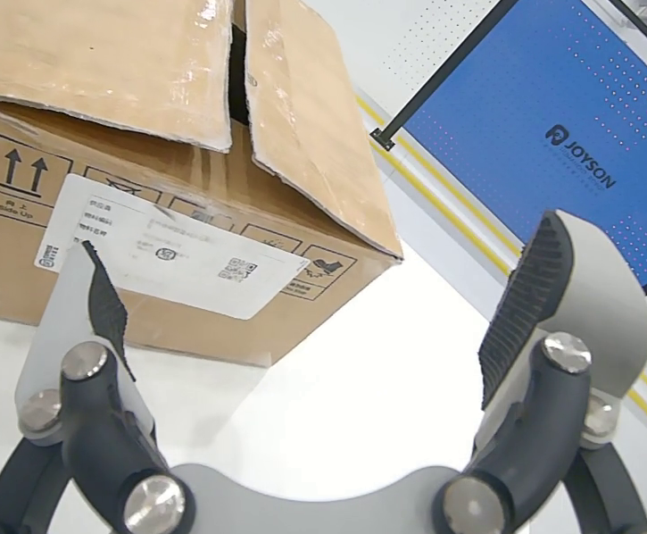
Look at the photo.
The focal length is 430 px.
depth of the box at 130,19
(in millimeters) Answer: 240 millimeters
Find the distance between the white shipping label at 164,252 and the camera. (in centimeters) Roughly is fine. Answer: 25 centimeters
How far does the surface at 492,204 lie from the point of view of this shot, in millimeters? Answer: 2219 millimeters
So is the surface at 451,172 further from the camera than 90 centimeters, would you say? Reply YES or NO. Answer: YES
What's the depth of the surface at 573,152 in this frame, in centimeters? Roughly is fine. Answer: 193 centimeters
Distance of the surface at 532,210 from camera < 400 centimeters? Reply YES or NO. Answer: YES
